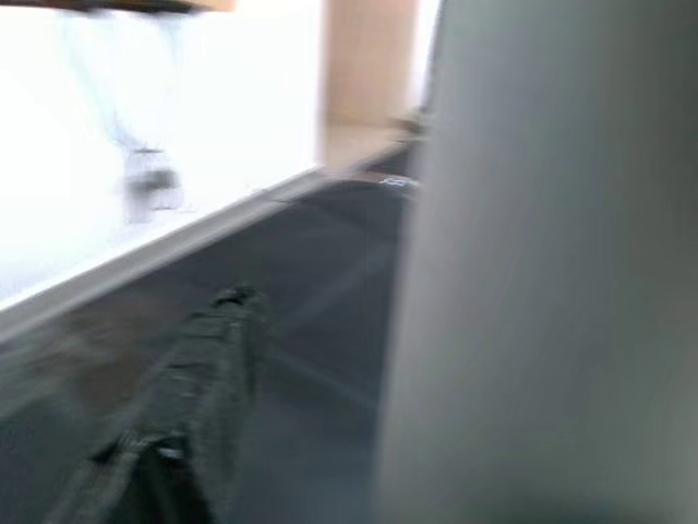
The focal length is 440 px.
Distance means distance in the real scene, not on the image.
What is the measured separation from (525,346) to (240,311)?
0.198 ft

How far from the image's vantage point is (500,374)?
4.2cm

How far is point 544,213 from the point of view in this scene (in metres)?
0.036

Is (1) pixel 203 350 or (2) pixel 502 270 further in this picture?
(1) pixel 203 350

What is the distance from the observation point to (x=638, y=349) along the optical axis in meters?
0.037

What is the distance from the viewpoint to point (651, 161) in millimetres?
32

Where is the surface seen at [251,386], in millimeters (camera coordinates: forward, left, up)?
(74, 17, -22)

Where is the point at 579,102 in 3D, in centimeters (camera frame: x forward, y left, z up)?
(3.3, -1.7, 1.2)

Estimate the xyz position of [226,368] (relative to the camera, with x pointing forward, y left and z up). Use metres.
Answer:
(0.072, 0.020, -0.018)

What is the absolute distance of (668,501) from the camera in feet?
0.159

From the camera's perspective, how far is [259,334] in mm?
84

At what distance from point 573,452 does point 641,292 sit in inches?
0.70

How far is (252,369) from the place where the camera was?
7.7 cm

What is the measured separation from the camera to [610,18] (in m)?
0.030

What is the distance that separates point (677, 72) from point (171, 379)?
0.070 metres

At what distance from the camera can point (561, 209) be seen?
0.035 meters

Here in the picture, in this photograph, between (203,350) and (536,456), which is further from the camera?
(203,350)
